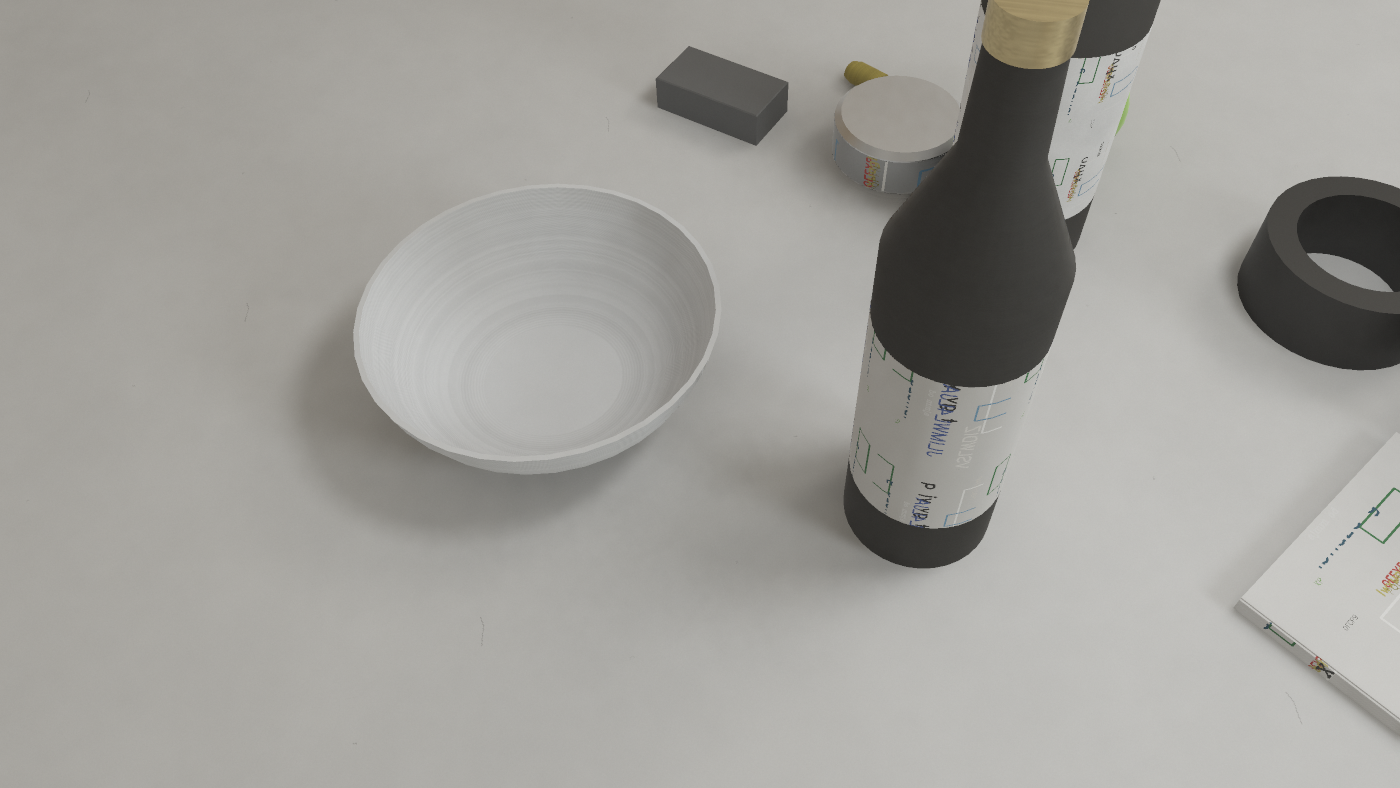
- Does the camera see the bottle at x=966, y=303 at a greater distance than the block at x=722, y=95? Write 1 for yes and 0 for no.
- 0
- What depth would a depth sensor at the camera report for the can at x=893, y=132? In centimeters, please. Tell me briefly.
- Around 71.1 cm.
- which is deeper the point at x=1041, y=182 or the point at x=550, y=431
Tell me briefly.
- the point at x=550, y=431
